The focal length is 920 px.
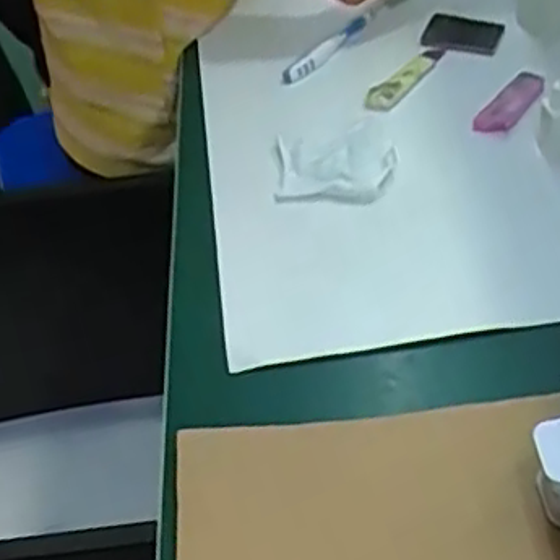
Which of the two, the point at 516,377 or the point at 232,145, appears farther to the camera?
the point at 232,145

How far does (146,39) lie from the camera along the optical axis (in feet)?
3.048

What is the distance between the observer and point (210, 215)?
0.746 m

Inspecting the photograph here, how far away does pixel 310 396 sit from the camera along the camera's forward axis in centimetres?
61.3

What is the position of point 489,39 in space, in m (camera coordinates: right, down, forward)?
(0.200, -0.228, 0.888)

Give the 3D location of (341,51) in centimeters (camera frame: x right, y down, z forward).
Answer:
(5.9, -21.2, 88.2)

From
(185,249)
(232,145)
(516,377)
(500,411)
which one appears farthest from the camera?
(232,145)

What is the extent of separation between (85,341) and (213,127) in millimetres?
355

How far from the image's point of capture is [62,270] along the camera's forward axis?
3.267 ft

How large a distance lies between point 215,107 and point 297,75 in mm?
80

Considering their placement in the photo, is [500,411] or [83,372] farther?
[83,372]

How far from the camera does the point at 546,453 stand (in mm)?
466

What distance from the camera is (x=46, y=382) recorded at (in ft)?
3.642

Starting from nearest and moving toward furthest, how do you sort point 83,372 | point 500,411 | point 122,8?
1. point 500,411
2. point 122,8
3. point 83,372

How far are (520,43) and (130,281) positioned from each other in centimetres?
46.6

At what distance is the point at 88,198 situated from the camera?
2.969 ft

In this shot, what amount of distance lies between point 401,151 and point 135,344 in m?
0.460

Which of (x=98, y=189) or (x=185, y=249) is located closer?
(x=185, y=249)

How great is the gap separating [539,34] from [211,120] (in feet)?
1.047

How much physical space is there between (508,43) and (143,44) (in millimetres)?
350

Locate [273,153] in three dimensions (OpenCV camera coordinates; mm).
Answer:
(-4, -106, 797)

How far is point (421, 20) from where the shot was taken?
90.9 cm

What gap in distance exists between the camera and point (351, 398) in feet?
2.009
